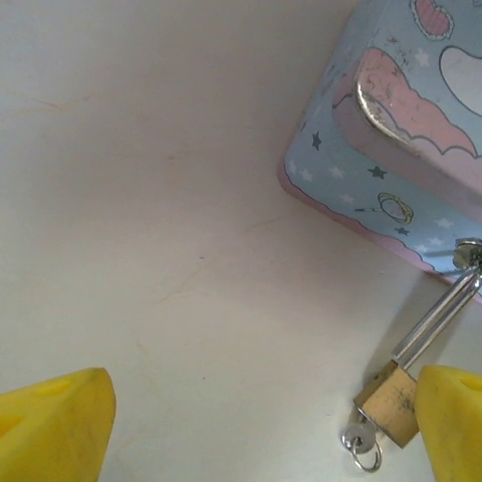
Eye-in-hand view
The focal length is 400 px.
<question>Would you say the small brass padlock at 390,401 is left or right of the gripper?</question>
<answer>Right.</answer>
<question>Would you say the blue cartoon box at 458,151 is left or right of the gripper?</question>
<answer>Right.</answer>
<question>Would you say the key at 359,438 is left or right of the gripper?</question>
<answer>Right.</answer>
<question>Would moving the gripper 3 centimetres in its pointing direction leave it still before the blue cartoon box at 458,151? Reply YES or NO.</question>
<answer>YES.</answer>
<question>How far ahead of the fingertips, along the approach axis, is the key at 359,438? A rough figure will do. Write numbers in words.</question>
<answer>Five centimetres.</answer>
